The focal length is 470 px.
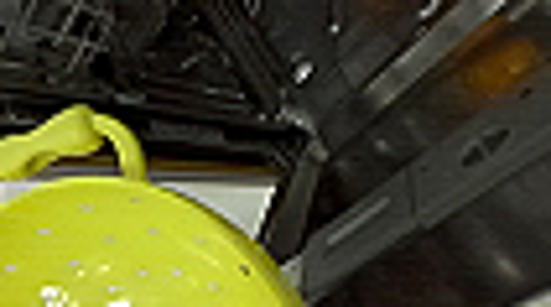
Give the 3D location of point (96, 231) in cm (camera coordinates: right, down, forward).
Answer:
(-6.3, 2.7, 15.8)

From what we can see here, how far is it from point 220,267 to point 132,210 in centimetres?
3.6

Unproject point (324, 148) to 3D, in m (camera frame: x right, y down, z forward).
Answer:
(0.065, -0.006, 0.640)

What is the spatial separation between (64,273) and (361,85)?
52.5 centimetres

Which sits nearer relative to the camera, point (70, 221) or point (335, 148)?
point (70, 221)

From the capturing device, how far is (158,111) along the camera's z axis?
1.598ft

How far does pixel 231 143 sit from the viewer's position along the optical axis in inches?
23.60

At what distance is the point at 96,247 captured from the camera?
16.1 centimetres

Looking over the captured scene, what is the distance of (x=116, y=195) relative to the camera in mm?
149

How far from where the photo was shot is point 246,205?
1.996ft

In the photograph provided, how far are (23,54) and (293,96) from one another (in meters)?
0.370

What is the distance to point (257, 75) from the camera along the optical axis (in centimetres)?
68.8

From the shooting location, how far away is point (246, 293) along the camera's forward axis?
0.154m

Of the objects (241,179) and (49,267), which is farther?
(241,179)

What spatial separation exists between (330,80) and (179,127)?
23.3 cm

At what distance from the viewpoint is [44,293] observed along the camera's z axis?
164 mm

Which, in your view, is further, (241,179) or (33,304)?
(241,179)

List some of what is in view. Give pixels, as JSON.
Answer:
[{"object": "racks", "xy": [64, 7]}, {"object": "lowered door", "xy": [480, 153]}]
